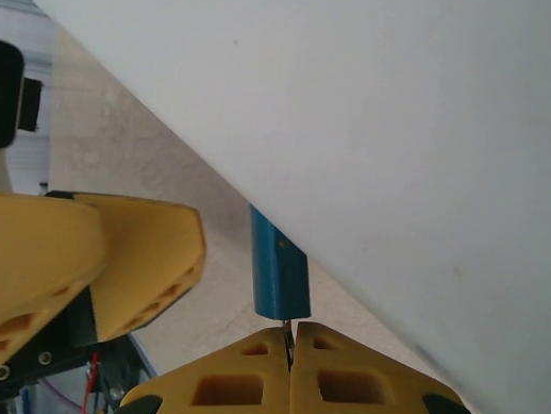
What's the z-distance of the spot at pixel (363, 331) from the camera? 155 mm
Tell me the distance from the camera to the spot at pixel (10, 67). 165 mm
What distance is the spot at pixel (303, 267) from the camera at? 81 mm
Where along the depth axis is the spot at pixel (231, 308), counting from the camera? 228 mm
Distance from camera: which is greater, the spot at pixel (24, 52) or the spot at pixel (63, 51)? the spot at pixel (24, 52)
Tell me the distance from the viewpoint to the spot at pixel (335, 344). 83 mm
